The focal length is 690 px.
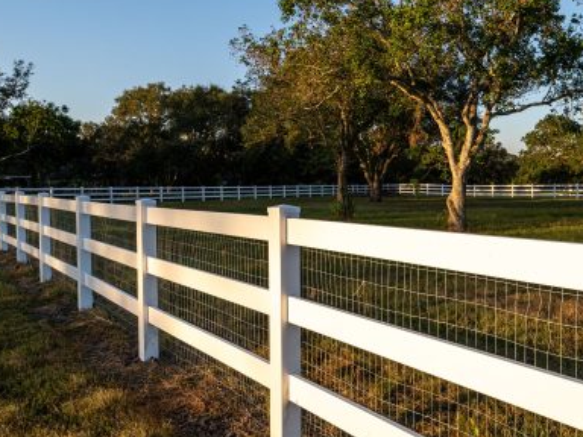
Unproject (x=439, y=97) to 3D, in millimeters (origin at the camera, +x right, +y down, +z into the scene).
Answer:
(4546, -3714, 20655)

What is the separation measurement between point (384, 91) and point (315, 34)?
3987mm

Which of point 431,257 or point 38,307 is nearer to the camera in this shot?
point 431,257

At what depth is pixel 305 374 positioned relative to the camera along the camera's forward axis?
5.45m

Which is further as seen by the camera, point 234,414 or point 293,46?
point 293,46

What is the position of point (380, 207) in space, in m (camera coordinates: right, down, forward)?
(4.63, -0.59, 35.42)

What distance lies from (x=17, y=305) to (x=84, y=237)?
4.26 feet

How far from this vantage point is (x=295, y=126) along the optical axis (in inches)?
1180

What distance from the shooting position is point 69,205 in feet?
30.2

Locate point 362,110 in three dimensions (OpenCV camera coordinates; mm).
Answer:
(2736, -4204, 26319)

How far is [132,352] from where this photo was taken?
6.46 metres

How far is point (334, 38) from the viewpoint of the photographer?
19017 millimetres

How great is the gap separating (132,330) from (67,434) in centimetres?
306

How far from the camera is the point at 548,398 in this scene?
232 cm

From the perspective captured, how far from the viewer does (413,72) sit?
63.7 feet

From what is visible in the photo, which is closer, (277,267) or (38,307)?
(277,267)

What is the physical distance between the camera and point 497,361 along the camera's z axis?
8.36ft

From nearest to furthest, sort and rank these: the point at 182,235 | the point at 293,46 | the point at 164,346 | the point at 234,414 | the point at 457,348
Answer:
1. the point at 457,348
2. the point at 234,414
3. the point at 164,346
4. the point at 182,235
5. the point at 293,46

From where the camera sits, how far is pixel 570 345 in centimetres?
607

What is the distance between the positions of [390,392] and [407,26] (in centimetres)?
1347

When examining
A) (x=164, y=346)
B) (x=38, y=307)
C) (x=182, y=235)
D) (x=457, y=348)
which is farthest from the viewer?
(x=182, y=235)

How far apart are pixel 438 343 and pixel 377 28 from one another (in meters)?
17.1

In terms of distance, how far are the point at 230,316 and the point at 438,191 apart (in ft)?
178
